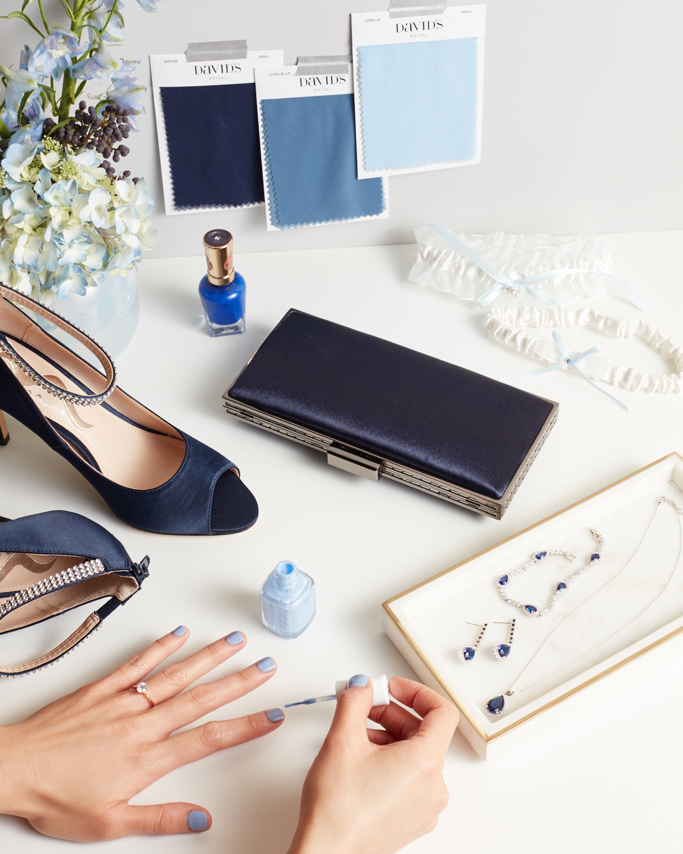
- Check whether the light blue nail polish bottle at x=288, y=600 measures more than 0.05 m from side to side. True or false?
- false
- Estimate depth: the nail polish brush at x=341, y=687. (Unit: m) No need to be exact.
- Roughly 0.68 m from the viewpoint.
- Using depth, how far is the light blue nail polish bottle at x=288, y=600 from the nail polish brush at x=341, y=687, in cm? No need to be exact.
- That's roughly 6 cm.
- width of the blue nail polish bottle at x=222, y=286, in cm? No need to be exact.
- I'd estimate 4 cm.
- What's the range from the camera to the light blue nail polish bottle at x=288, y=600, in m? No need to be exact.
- It's about 0.71 m away.
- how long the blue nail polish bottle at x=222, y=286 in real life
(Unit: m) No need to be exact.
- 0.08 m or so.
